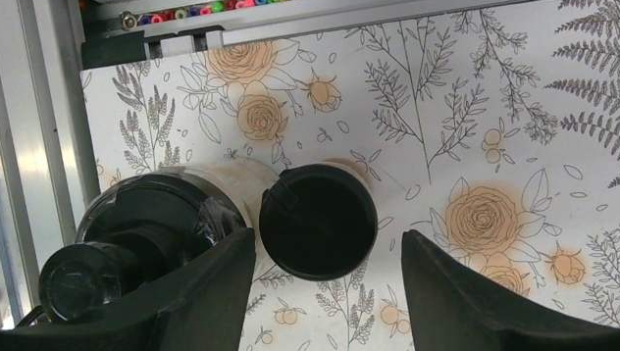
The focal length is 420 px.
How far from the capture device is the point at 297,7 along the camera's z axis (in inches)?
11.11

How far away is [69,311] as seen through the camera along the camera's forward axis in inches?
4.60

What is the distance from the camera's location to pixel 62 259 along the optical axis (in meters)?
0.117

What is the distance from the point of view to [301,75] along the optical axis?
0.243m

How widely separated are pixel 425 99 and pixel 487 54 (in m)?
0.042

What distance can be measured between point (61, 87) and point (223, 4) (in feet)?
0.381

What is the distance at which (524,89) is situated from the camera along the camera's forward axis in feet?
0.747

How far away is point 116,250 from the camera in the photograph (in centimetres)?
12.2

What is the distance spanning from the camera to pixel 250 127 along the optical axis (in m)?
0.249

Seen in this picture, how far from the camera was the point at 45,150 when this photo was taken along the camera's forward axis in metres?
0.265

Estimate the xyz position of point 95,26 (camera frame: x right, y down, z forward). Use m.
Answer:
(-0.150, -0.104, 0.305)

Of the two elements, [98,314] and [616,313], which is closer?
[98,314]

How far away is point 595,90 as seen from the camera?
0.223 m

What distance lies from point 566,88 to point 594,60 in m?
0.021

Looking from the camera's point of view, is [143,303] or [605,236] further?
[605,236]

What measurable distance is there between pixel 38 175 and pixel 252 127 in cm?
13.7

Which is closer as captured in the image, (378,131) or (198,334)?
(198,334)

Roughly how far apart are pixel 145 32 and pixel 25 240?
151mm

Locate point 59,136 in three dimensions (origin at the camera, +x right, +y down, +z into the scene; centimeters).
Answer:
(-15.2, -2.3, 26.4)

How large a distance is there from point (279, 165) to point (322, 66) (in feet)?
0.203

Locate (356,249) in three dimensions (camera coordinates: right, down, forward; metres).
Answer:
(0.016, 0.025, 0.140)
